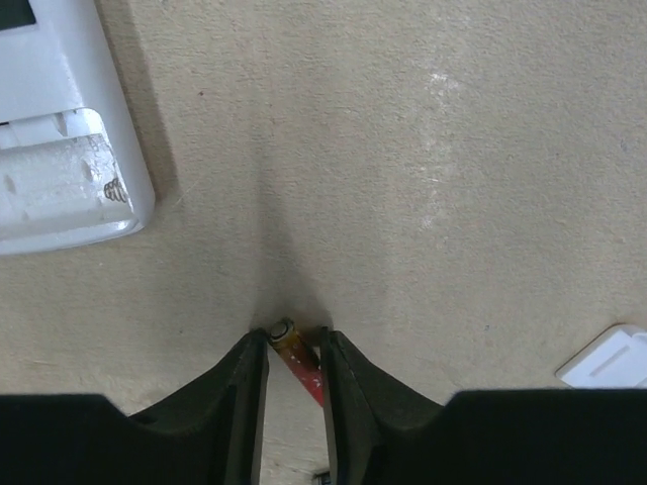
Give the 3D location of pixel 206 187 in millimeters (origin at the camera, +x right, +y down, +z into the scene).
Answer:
(-33, -16, 123)

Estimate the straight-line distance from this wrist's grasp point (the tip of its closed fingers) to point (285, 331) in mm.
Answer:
4

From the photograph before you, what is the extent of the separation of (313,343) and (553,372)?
3.87 inches

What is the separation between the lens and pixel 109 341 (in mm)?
143

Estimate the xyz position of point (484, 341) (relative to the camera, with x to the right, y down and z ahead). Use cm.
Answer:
(5.9, 3.6, 16.4)

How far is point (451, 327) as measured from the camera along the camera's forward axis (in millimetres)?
159

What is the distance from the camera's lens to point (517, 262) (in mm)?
149

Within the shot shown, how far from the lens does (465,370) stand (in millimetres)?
170

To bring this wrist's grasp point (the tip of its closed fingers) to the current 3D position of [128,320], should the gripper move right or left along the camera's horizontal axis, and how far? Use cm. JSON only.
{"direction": "left", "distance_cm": 5.4}

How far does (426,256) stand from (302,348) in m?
0.051

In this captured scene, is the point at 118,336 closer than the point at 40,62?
No

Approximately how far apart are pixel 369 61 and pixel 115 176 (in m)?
0.070

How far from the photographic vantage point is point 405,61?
0.374 feet

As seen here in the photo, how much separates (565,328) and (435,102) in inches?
4.05

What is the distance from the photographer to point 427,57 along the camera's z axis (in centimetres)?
11.4

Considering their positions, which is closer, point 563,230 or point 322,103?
point 322,103

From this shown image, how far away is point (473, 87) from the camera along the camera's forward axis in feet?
0.393

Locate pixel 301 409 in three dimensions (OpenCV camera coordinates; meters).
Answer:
(-0.009, 0.065, 0.169)

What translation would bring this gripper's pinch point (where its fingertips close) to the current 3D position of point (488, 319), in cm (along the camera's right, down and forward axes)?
(6.9, -0.1, 1.2)

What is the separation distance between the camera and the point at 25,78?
0.289ft

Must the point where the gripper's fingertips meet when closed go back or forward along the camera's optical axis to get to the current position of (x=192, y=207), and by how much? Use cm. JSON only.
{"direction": "back", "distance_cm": 2.3}

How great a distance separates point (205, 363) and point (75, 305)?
0.047 metres

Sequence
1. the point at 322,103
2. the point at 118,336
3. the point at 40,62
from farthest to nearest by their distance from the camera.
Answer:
the point at 118,336 > the point at 322,103 > the point at 40,62

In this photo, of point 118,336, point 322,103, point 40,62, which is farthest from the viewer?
point 118,336

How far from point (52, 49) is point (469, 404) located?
10.0 centimetres

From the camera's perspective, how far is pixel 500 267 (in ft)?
0.488
